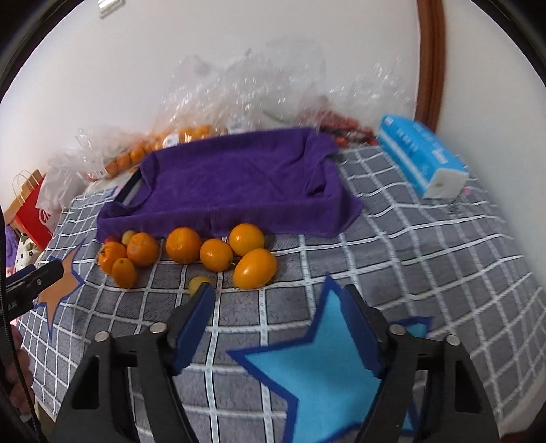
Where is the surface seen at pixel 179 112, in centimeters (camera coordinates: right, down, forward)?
(-21.7, -26.5, 37.6)

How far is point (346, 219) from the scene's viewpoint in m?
0.220

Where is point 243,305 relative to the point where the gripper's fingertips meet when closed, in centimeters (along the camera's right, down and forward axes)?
(-3.1, 2.8, 4.6)

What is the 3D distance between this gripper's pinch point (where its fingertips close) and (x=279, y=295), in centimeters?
5.3

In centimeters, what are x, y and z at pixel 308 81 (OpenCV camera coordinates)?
(5.1, -24.5, 27.7)

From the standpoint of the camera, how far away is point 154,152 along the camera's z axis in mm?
355

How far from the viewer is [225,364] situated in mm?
135

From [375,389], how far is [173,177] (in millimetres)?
399

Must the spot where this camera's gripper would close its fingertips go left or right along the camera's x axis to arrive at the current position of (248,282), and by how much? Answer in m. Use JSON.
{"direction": "left", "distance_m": 0.025}

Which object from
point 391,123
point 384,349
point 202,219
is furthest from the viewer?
point 391,123

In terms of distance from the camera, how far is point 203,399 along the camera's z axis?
0.116m

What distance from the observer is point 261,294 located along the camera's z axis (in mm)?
180

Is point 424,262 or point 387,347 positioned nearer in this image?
point 387,347

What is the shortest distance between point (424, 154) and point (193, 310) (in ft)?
0.973

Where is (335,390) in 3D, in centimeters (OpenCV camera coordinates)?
(4.2, 11.5, 11.7)

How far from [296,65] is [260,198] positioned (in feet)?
0.796

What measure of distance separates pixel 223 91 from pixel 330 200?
0.346 metres

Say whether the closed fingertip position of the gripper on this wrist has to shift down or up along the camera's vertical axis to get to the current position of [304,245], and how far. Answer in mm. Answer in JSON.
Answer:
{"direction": "up", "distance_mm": 23}

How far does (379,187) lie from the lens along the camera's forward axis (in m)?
0.255

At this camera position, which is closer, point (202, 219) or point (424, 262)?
point (424, 262)

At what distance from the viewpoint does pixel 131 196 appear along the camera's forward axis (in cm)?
29.7

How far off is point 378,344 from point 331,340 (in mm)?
91

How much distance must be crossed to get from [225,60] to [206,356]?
539mm

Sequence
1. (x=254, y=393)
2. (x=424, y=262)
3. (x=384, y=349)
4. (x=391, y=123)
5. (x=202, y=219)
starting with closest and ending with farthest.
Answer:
(x=384, y=349) → (x=254, y=393) → (x=424, y=262) → (x=202, y=219) → (x=391, y=123)

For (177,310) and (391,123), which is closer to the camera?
(177,310)

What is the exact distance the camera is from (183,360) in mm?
65

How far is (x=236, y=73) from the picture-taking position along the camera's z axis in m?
0.339
